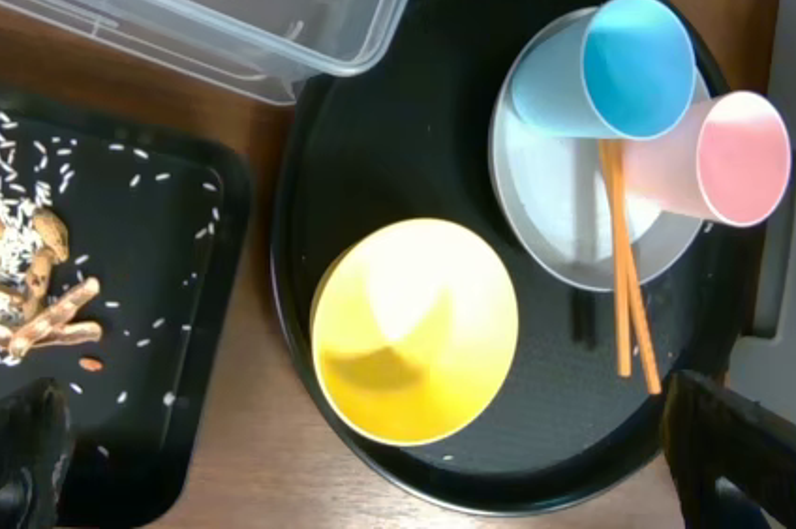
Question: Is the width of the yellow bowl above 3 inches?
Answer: yes

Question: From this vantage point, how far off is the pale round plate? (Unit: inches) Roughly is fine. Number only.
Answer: 16

